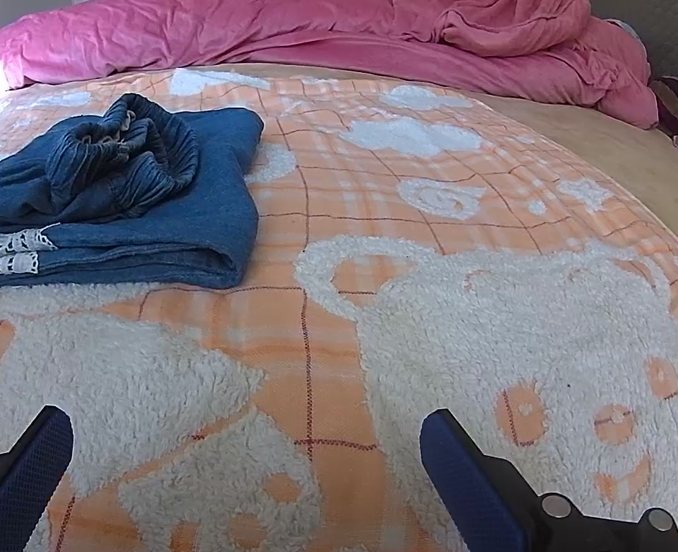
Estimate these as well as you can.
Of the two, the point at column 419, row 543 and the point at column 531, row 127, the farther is the point at column 531, row 127.
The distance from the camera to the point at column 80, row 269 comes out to 189mm.
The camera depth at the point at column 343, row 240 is 237mm.
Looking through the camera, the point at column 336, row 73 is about 706mm away.
